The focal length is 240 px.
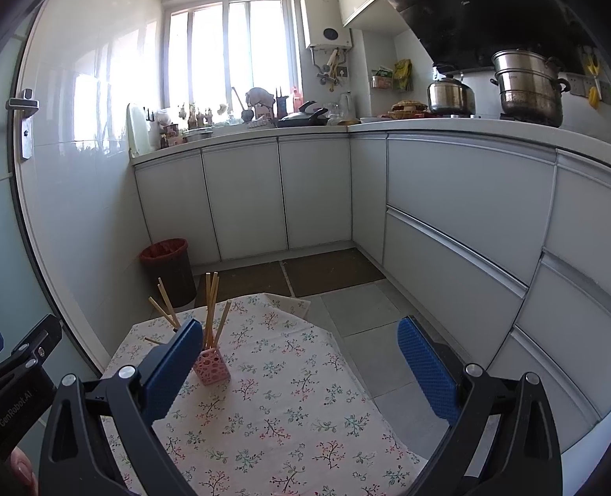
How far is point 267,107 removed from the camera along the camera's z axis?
1.457 m

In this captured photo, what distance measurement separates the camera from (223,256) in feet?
4.503

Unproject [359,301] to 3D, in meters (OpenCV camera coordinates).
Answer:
(0.252, 0.249, 1.101)

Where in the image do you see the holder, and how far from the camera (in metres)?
[213,369], 0.436 metres

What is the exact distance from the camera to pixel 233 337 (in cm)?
57.6

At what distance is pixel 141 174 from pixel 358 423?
4.623ft

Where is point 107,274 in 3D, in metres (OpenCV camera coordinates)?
(-0.787, 0.101, 0.723)

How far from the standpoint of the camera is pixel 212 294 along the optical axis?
45.8 cm

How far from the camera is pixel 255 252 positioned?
141.7 cm

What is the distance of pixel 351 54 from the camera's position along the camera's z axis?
141.0 centimetres

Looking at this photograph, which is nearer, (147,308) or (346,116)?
(147,308)

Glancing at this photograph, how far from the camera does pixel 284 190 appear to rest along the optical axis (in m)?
1.298

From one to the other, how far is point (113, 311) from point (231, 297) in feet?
1.981

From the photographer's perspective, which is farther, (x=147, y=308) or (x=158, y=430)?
(x=147, y=308)

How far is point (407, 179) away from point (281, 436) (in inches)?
35.59

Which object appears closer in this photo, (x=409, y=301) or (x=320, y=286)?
(x=409, y=301)

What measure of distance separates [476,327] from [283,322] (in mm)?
595

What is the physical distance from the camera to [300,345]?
0.548 m
